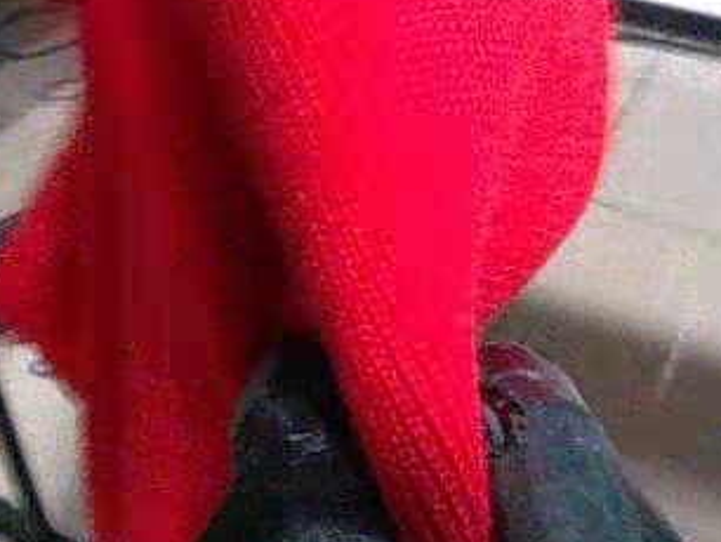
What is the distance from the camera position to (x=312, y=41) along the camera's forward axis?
7.0 cm

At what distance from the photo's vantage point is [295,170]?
6.9 cm

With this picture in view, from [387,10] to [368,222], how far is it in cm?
1.8

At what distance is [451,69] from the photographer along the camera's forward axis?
77mm

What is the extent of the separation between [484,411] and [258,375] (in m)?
0.018

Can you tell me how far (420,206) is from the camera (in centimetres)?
6.9

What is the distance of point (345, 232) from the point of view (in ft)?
0.218

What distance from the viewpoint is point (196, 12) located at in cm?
7.7

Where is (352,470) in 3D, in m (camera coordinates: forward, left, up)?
(0.064, 0.001, -0.013)

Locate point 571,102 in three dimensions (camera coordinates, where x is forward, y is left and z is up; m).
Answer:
(0.104, -0.022, 0.018)

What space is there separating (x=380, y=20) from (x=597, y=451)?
0.116 feet

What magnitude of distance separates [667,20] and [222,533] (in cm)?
49.0

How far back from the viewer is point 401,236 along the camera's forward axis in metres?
0.067

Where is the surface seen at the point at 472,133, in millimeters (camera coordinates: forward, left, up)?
(77, -9, 11)

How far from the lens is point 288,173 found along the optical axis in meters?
0.069

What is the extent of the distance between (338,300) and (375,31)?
0.021m

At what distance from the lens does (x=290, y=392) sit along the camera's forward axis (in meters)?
0.071
